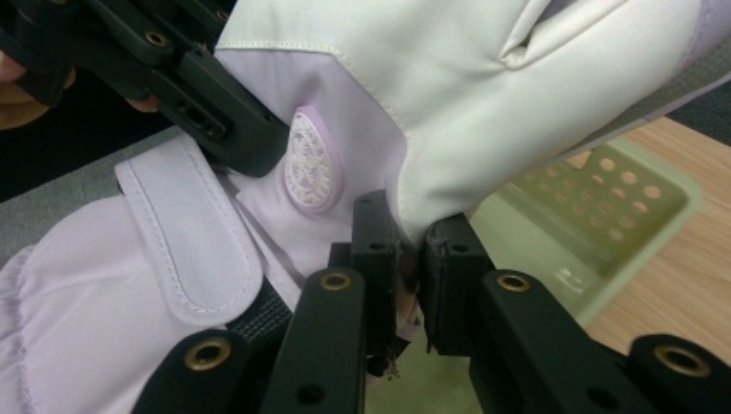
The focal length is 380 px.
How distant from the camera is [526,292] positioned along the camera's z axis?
0.067m

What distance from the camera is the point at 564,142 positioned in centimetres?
7.8

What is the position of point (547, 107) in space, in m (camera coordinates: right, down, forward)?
(0.036, -0.020, 0.074)

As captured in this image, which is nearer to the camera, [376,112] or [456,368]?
[376,112]

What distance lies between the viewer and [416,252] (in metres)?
0.093

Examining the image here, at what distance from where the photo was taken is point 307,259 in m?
0.100

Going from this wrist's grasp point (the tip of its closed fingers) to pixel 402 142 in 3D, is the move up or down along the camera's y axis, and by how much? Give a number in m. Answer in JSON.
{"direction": "up", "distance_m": 0.022}

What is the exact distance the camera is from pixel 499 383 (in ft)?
0.219

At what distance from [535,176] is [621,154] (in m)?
0.070

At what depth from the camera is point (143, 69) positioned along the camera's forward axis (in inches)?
4.06

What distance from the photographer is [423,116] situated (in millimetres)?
84

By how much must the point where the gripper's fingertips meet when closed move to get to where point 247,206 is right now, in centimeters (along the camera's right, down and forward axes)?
(-4.9, -0.7, 1.5)

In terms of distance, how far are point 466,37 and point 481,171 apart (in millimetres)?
28

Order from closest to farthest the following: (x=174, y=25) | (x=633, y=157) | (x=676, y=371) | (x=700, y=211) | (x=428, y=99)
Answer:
(x=676, y=371) → (x=428, y=99) → (x=174, y=25) → (x=633, y=157) → (x=700, y=211)

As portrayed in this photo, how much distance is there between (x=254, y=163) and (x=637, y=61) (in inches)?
4.09

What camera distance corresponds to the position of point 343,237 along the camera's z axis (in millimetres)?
100

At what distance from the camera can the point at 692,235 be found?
0.921ft

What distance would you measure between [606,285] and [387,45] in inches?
7.13

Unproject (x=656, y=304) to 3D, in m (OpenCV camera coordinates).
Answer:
(0.199, 0.067, 0.254)

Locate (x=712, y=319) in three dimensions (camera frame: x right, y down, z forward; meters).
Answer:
(0.229, 0.075, 0.246)

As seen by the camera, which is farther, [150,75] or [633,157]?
[633,157]

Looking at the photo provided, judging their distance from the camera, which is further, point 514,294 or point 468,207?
point 468,207

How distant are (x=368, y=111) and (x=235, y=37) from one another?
60 millimetres

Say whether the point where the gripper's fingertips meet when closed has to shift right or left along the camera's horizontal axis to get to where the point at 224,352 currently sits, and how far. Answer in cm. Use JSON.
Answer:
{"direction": "left", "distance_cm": 2.8}

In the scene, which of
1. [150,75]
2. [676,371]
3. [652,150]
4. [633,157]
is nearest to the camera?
[676,371]

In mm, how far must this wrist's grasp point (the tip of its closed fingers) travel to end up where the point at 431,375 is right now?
169

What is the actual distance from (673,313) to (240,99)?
11.78 inches
